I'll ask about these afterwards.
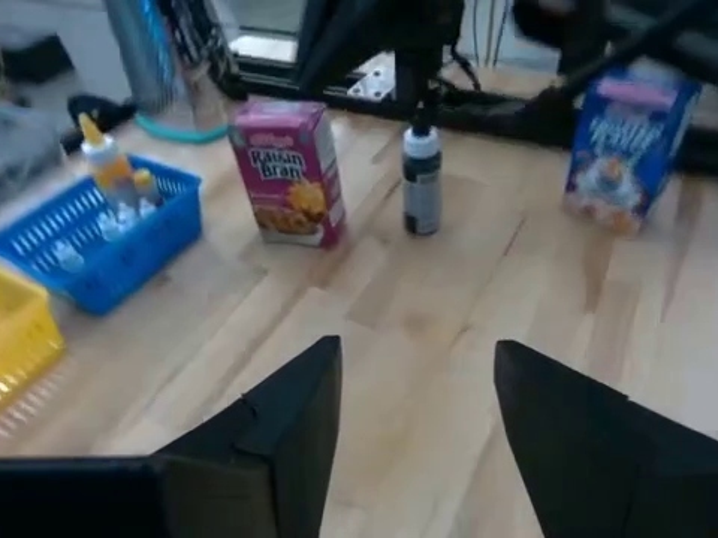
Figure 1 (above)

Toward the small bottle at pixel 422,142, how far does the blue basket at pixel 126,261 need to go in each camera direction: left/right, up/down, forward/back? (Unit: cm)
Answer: right 24.6 cm / up 9.4 cm / back 1.4 cm
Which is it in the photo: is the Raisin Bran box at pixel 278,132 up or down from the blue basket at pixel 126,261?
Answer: up
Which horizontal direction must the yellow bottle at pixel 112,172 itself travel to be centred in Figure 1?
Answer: right
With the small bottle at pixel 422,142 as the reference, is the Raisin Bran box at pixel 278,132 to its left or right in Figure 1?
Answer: left
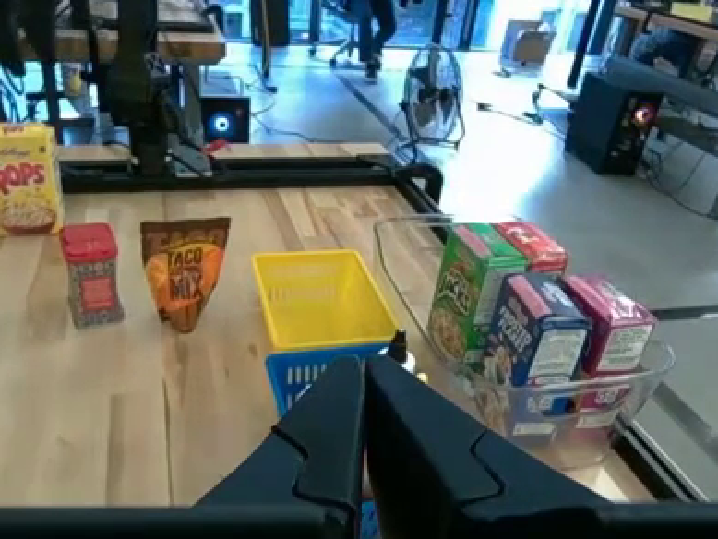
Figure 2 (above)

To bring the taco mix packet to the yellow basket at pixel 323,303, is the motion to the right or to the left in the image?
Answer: right
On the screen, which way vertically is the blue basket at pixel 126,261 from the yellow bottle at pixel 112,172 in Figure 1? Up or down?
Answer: down
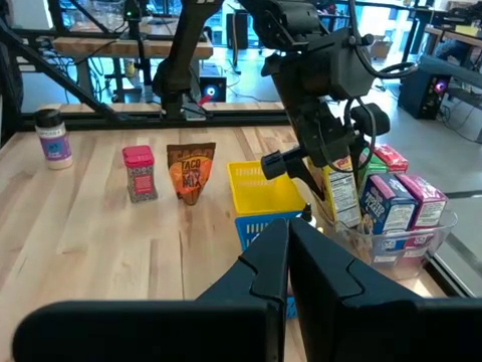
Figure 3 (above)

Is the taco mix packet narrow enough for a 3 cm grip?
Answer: no
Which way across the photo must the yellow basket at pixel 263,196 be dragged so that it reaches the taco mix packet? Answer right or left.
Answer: left
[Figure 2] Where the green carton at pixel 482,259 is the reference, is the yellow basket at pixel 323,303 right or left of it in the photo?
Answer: left
